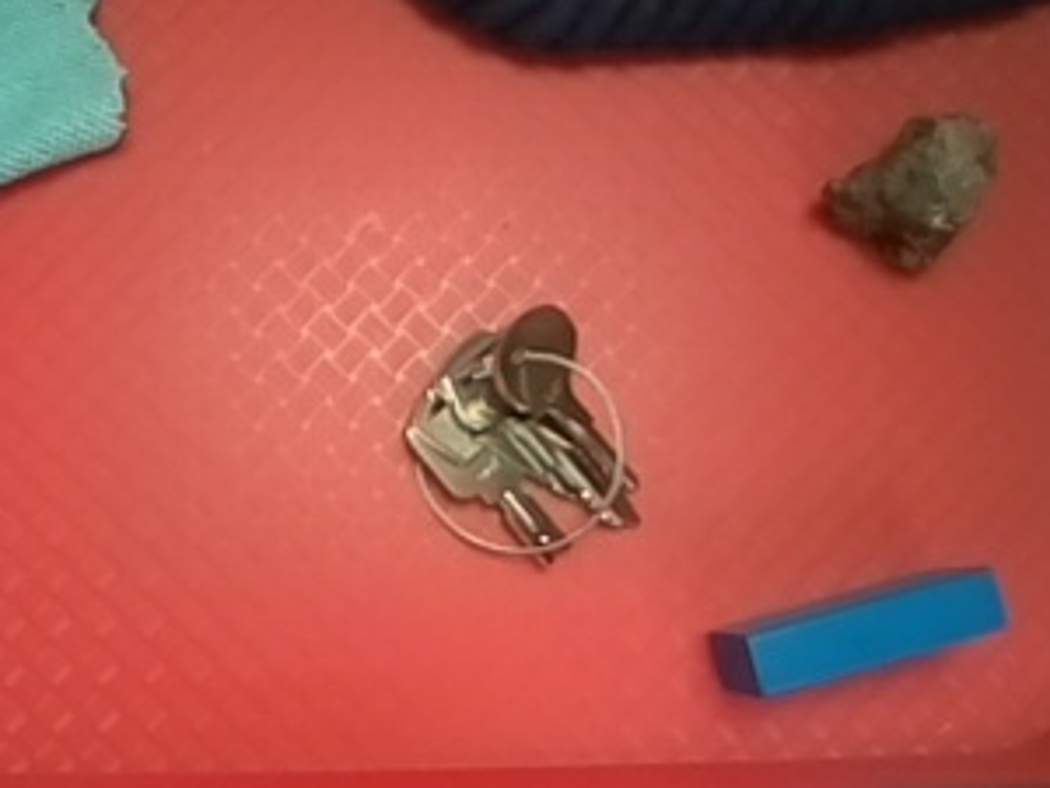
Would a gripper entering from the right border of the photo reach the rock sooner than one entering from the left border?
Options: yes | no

yes

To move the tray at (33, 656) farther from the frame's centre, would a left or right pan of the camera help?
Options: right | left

right

